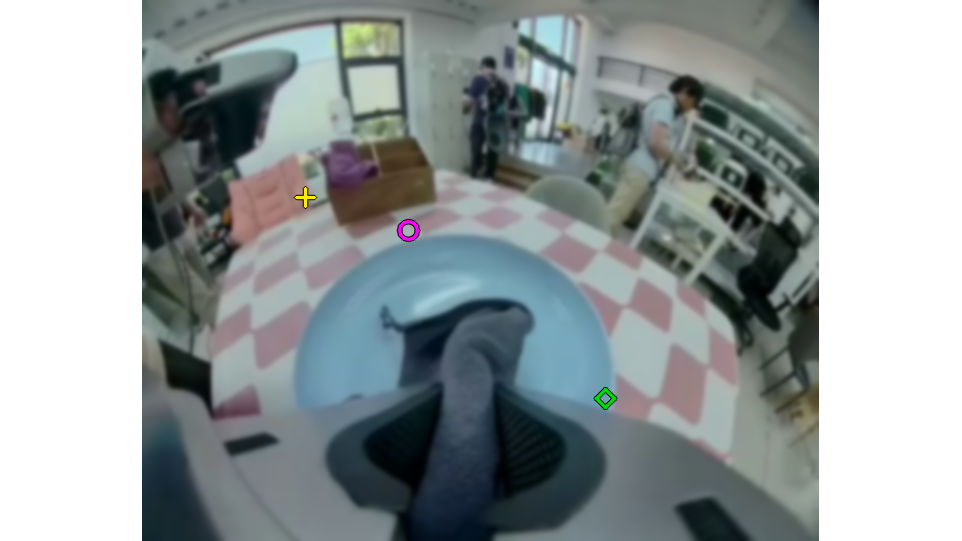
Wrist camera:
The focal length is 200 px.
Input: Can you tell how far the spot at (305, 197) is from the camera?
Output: 106.0 centimetres
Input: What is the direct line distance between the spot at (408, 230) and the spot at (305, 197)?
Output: 140.5 centimetres
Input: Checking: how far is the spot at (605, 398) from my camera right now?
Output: 10.9 centimetres
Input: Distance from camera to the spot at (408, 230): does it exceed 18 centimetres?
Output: Yes
